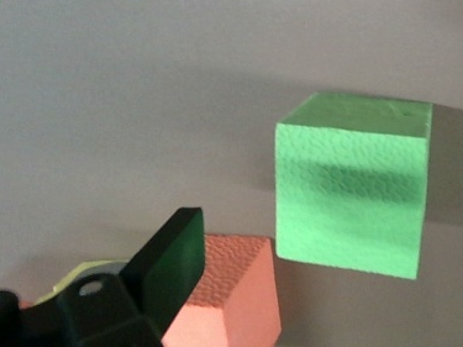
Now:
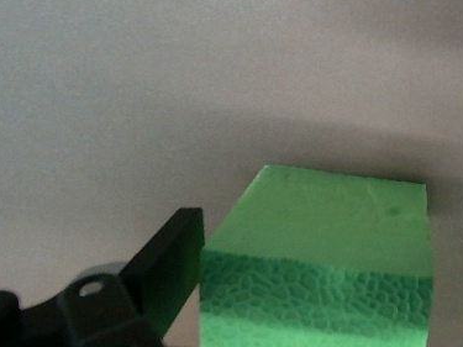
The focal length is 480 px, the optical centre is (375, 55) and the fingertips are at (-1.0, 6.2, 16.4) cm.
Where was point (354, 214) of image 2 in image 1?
[378, 114]
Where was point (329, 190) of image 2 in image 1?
[360, 103]
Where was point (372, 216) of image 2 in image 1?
[390, 116]
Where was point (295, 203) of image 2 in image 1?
[337, 108]
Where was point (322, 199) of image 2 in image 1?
[356, 107]
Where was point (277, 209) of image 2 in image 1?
[324, 111]
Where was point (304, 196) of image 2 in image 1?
[343, 106]
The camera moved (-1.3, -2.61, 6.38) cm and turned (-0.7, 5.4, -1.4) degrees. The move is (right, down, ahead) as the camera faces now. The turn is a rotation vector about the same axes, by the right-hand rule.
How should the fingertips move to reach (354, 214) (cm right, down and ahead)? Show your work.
Match in image 1: (378, 114)
Lens distortion: small
Corrected for the turn = (378, 114) rotated by (0.7, -5.4, 1.4) degrees = (331, 108)
Disparity in y = 108 - 214 = -106 px
Pixels from centre = 108 - 55 = 53 px
Depth = (focal length * move down - pixels from centre * move ahead) / disparity = (480 * (-2.61) - 53 * 6.38) / (-106) = (-1252.8 - 338.14) / (-106) = -1590.94 / (-106) = 15.0 cm
Right of the camera = (x - centre x) * depth / focal length = (354 - 375) * 15.0 / 480 = -0.7 cm
Down from the camera = (y - centre y) * depth / focal length = (214 - 55) * 15.0 / 480 = 5.0 cm
Offset = (right, down, depth) - fingertips = (-0.7, 5.0, 15.0) - (-1.0, 6.2, 16.4) = (0.3, -1.2, -1.4) cm
Between the fingers? maybe
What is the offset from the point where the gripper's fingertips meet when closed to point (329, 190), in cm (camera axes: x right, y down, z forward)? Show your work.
Match in image 1: (360, 103)
Lens distortion: small
Corrected for the turn = (360, 103) rotated by (0.7, -5.4, 1.4) degrees = (313, 96)
Disparity in y = 96 - 190 = -94 px
Pixels from centre = 96 - 55 = 41 px
Depth = (focal length * move down - pixels from centre * move ahead) / disparity = (480 * (-2.61) - 41 * 6.38) / (-94) = (-1252.8 - 261.58) / (-94) = -1514.38 / (-94) = 16.1 cm
Right of the camera = (x - centre x) * depth / focal length = (329 - 375) * 16.1 / 480 = -1.5 cm
Down from the camera = (y - centre y) * depth / focal length = (190 - 55) * 16.1 / 480 = 4.5 cm
Offset = (right, down, depth) - fingertips = (-1.5, 4.5, 16.1) - (-1.0, 6.2, 16.4) = (-0.5, -1.7, -0.3) cm
Between the fingers? maybe
